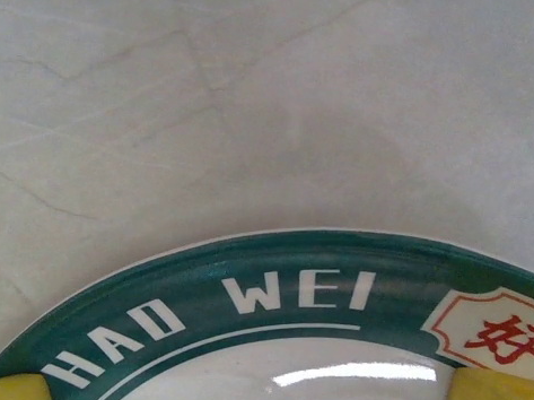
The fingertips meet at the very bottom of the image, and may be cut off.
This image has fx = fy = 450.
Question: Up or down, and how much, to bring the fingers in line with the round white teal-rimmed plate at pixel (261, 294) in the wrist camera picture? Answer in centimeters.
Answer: Nudge it 2.3 cm up.

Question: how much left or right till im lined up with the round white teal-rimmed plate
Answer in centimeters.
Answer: It comes to 0.3 cm to the right.

